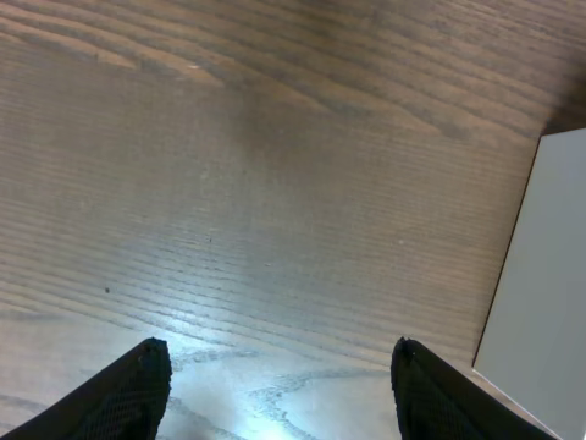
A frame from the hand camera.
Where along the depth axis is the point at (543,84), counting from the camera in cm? Around 30.1 centimeters
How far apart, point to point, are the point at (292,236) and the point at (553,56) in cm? Around 23.6 centimeters
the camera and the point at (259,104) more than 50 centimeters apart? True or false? False
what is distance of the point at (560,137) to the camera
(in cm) Around 28.6 centimeters
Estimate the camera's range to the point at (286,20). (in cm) Around 27.4 centimeters
